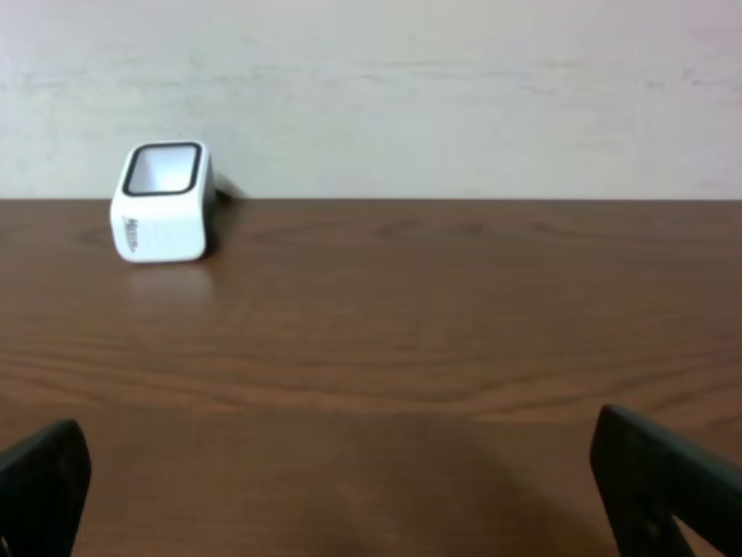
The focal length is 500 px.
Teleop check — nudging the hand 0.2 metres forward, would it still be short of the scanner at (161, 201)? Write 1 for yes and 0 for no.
1
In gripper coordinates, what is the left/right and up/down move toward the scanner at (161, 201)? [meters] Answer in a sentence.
Go 0.158 metres left and 0.059 metres down.
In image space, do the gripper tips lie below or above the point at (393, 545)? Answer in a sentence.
The gripper tips appear above the point at (393, 545) in the photo.
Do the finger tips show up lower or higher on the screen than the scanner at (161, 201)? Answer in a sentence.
The finger tips are lower in the picture.
